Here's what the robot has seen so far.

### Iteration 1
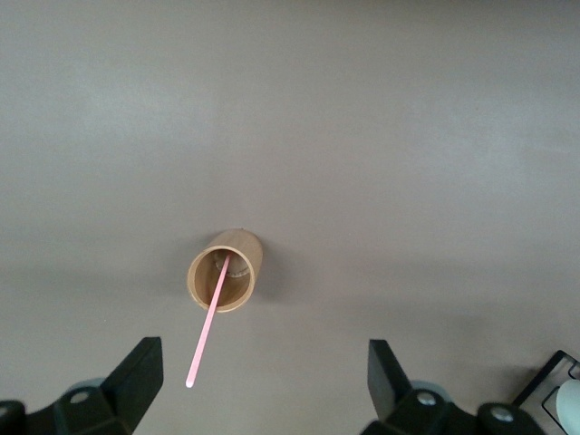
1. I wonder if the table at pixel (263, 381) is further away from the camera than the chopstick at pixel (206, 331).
Yes
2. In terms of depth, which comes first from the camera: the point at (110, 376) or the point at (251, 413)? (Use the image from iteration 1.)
That would be the point at (110, 376).

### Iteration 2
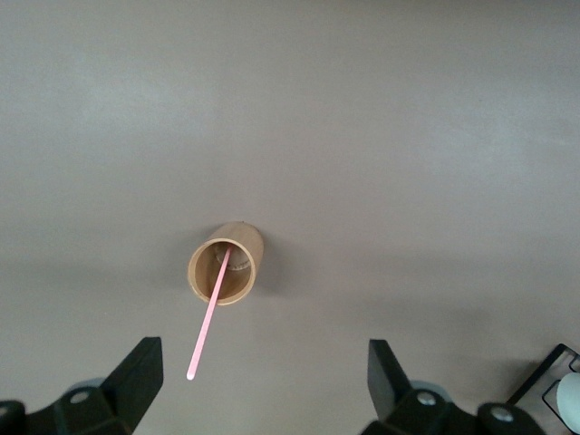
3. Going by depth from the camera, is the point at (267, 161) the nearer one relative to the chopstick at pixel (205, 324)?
No
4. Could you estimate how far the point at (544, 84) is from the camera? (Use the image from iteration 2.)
It's roughly 19.5 inches from the lens.
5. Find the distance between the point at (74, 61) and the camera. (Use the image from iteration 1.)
It's about 19.5 inches away.

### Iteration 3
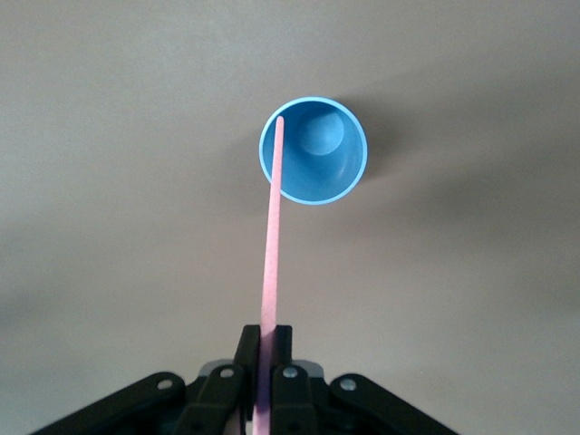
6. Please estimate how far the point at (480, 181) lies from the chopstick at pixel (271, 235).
Best guess: 10.3 inches.
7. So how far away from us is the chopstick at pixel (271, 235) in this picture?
It's 7.5 inches away.

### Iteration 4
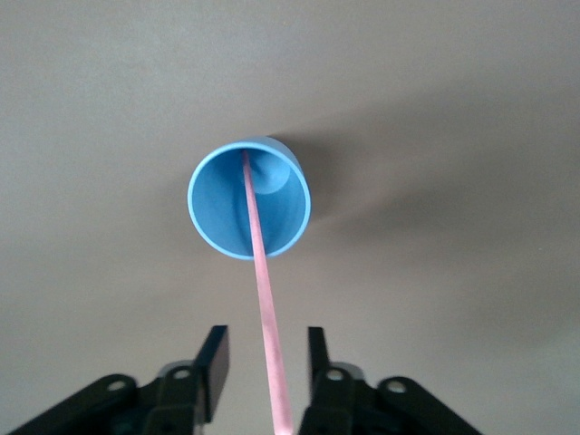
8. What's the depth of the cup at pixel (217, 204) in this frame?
Estimated at 10.2 inches.
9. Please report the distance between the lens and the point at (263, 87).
The depth is 11.7 inches.
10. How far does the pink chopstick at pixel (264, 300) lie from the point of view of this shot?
7.4 inches, roughly.
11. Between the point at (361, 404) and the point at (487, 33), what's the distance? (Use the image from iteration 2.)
Approximately 23.3 inches.
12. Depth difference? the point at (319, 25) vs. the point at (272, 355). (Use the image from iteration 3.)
Something like 7.1 inches.
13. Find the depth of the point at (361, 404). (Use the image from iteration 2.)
22.6 inches or so.
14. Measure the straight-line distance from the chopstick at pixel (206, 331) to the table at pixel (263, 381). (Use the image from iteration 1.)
Roughly 9.3 inches in a straight line.
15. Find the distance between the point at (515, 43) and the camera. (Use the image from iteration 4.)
It's about 11.1 inches away.
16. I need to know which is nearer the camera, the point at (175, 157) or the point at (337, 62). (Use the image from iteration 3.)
The point at (337, 62), I think.
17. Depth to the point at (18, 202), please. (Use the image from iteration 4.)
That's 13.2 inches.
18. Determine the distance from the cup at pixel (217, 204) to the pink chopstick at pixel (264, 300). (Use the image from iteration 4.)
It's about 3.9 inches.
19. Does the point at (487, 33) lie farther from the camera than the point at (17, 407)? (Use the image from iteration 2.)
Yes
